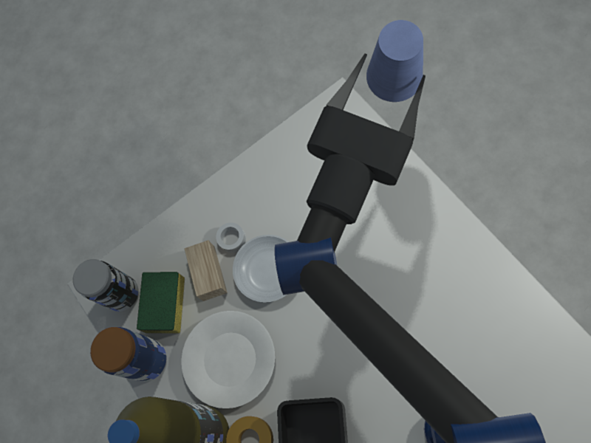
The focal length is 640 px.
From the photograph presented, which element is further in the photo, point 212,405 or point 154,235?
point 154,235

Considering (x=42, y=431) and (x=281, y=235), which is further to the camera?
(x=42, y=431)

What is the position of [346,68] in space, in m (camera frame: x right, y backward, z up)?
(0.154, -1.916, 0.461)

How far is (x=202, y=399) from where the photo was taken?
0.984 meters

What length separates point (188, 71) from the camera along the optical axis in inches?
78.54

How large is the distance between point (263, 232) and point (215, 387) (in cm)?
26.5

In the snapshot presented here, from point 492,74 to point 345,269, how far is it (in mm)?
1065

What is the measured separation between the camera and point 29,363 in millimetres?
1767

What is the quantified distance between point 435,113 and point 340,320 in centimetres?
126.0

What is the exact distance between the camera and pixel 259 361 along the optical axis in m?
0.999

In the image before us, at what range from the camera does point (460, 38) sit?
189.1 cm

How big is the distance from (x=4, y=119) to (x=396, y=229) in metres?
1.519

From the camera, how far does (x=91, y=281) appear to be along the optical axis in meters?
0.961

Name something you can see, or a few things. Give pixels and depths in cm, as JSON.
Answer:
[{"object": "jar", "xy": [105, 285], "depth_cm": 95.7}, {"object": "sponge", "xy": [160, 302], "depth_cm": 102.2}, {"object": "cup", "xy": [397, 62], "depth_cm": 78.2}]

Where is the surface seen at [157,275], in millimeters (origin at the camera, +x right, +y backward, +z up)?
(-224, -1037, -88)

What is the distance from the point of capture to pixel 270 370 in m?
0.983

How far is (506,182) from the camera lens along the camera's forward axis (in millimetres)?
1730

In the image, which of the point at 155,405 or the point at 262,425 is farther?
the point at 262,425
